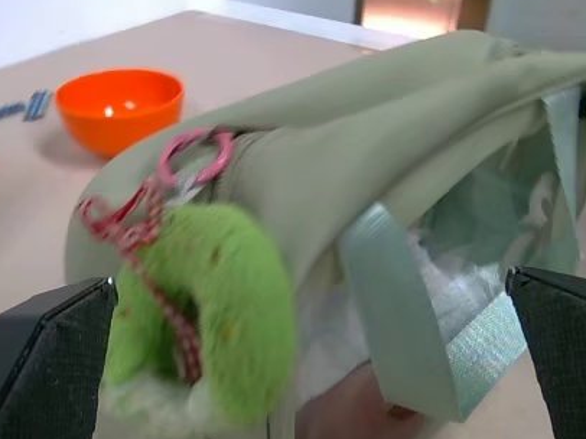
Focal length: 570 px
Prompt: Is the spot at (526, 328) in front of the spot at (298, 124), as seen from the camera? (Y/N)
Response: Y

Prompt: Find which of the spot at (269, 214) and the spot at (290, 360) lies farther from the camera.
Response: the spot at (269, 214)

Prompt: Tell me how far into the scene the keychain at pixel (201, 305) sits, measured from the camera.
Response: 13.4cm

